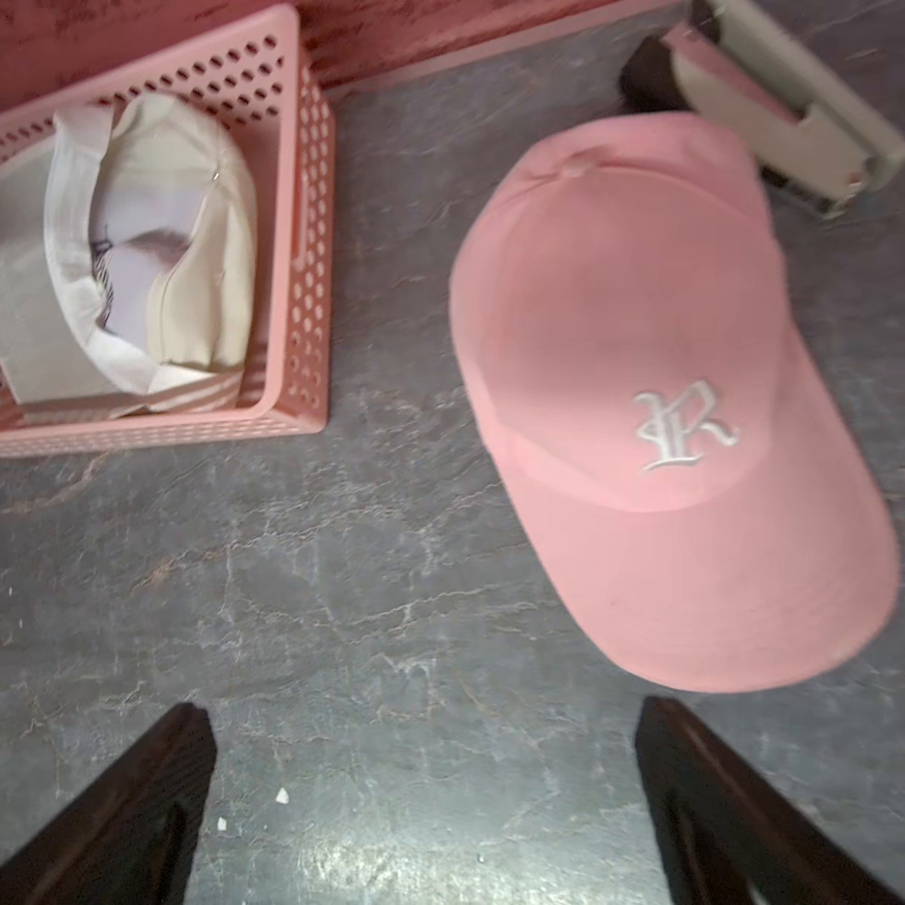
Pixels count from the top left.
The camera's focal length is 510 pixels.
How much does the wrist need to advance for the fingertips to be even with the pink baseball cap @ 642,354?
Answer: 13.8 centimeters from the fingertips.
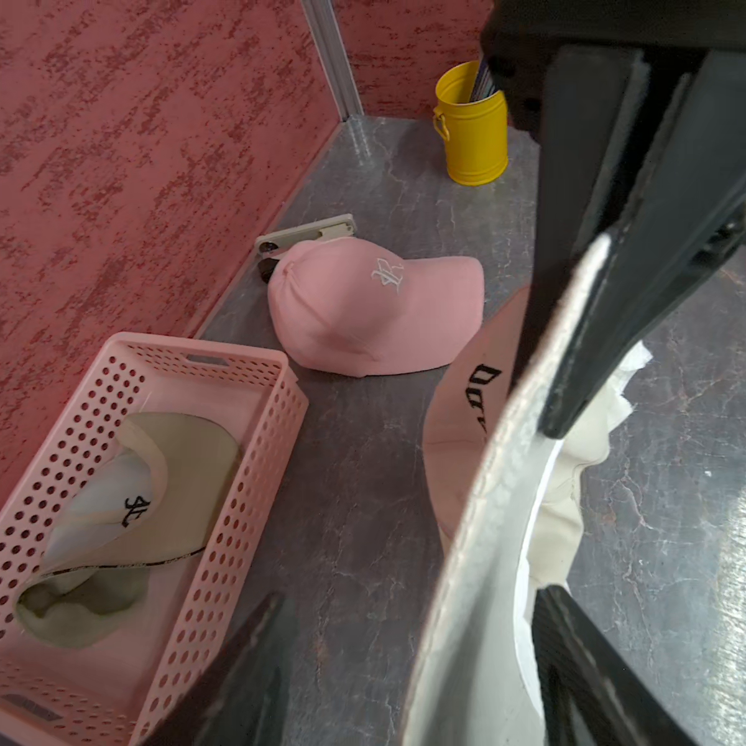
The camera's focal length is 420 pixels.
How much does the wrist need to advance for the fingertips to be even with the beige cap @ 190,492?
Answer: 28.2 centimeters from the fingertips.
